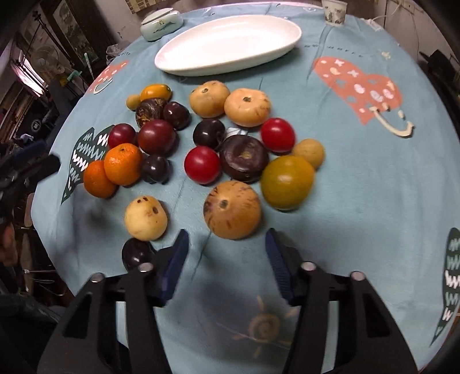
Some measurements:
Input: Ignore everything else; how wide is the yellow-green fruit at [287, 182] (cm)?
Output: 3.6 centimeters
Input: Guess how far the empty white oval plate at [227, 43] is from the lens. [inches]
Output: 9.5 inches
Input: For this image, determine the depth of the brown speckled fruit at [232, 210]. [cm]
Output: 11.2 centimeters
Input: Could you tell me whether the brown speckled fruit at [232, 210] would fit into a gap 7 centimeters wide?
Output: Yes
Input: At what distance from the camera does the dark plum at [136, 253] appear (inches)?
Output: 5.0 inches
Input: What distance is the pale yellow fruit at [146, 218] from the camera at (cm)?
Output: 12.7 centimeters
